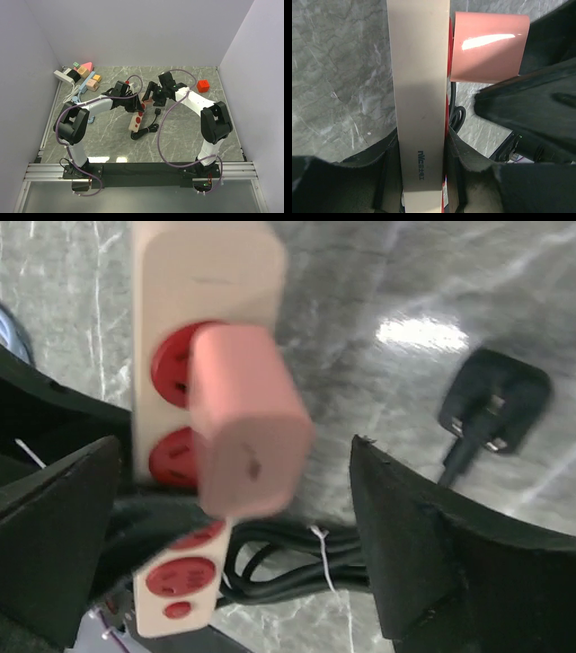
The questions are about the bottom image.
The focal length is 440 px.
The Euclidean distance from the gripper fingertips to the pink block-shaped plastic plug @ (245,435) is 37 millimeters.
